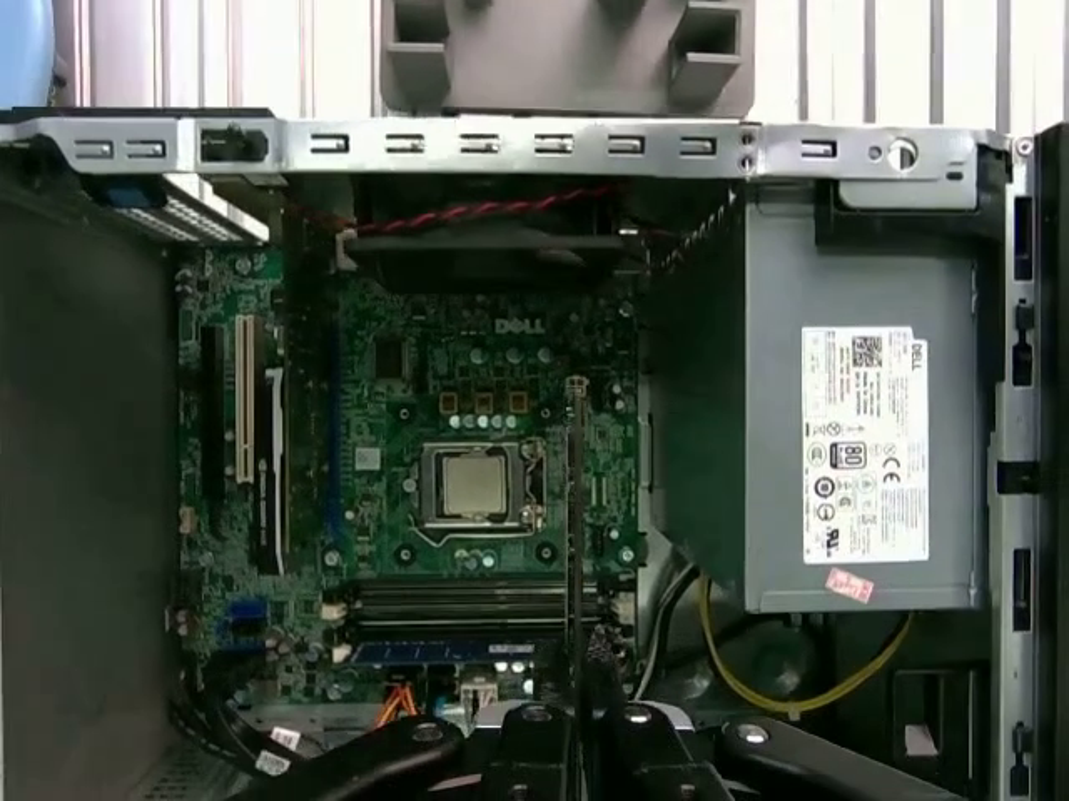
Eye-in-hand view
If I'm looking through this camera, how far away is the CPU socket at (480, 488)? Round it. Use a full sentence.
The estimated depth of the CPU socket at (480, 488) from the camera is 35 centimetres.
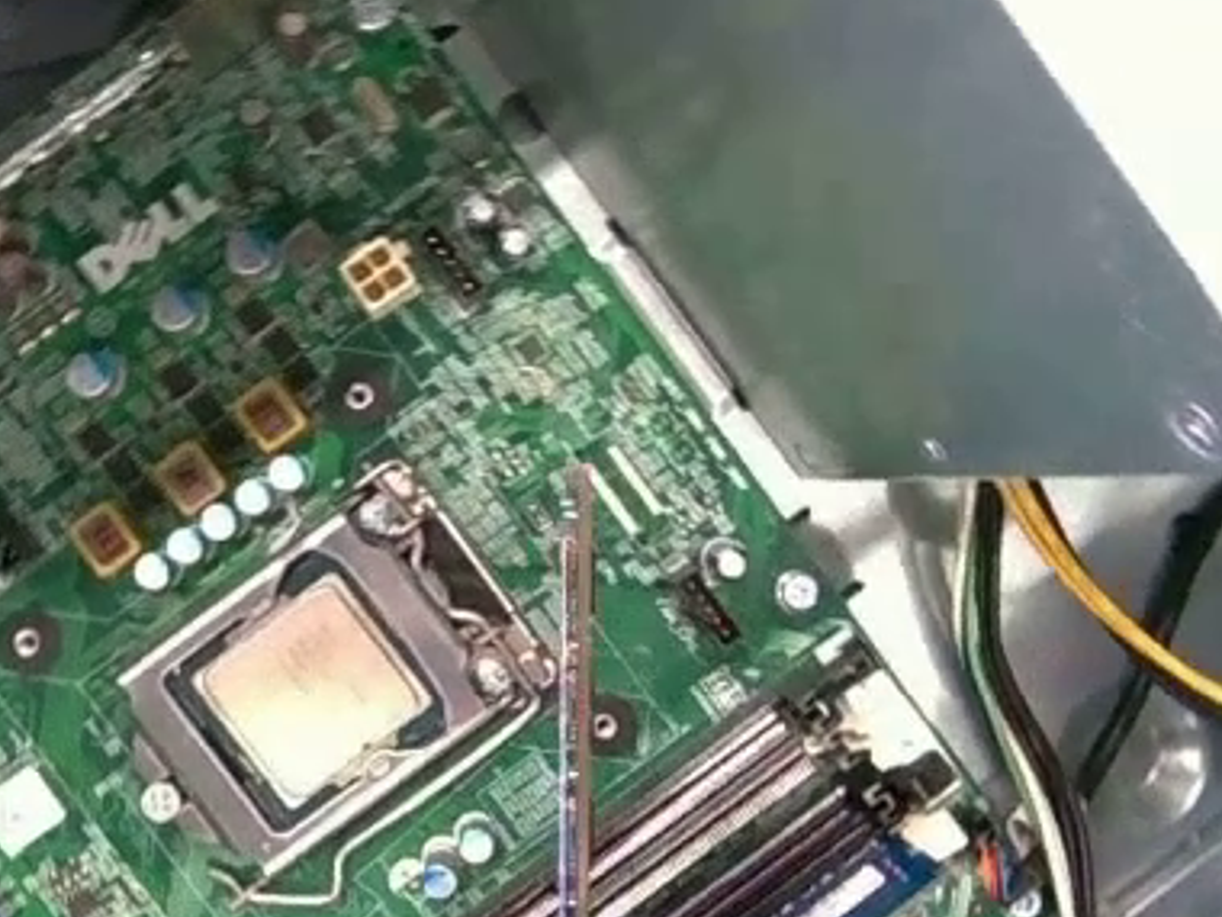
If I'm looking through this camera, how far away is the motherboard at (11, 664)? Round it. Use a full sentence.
The estimated depth of the motherboard at (11, 664) from the camera is 23 centimetres.
